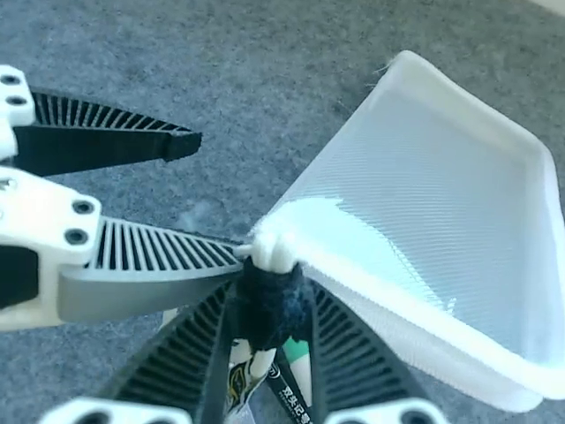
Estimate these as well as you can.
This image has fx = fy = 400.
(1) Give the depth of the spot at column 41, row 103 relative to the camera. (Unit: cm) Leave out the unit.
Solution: 14.3
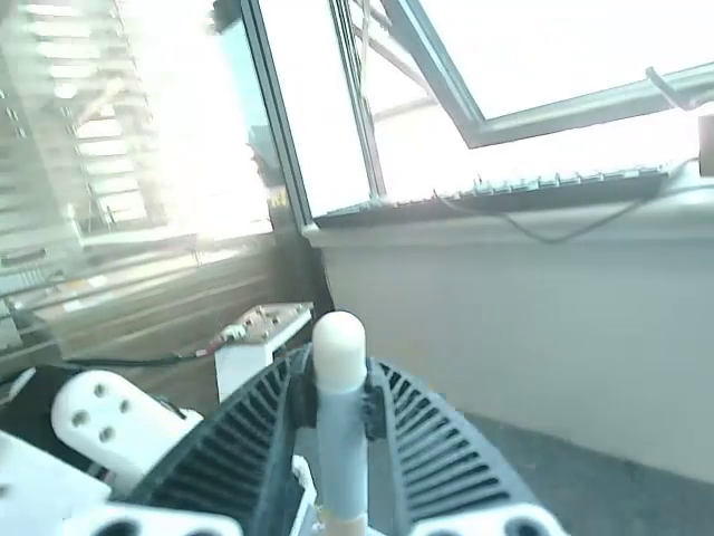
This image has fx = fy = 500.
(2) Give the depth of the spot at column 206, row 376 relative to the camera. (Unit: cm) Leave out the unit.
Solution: 74.3
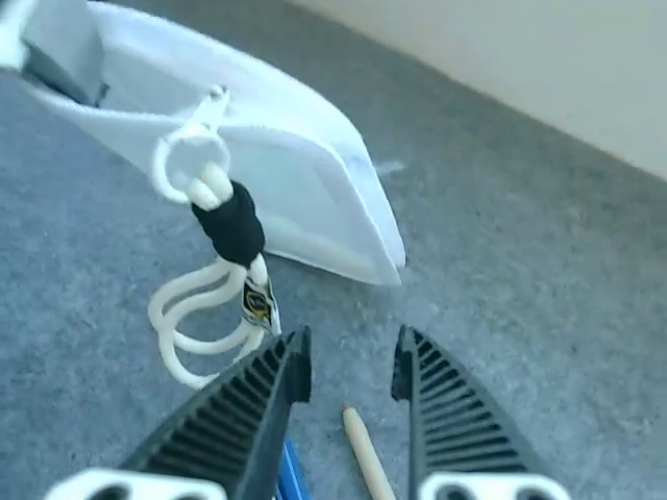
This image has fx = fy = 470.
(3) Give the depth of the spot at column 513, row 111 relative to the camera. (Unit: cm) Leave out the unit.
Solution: 47.3
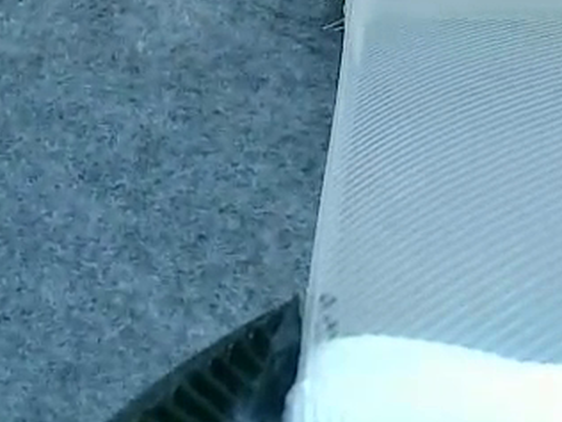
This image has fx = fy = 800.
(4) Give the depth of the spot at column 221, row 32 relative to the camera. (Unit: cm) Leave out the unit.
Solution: 27.4
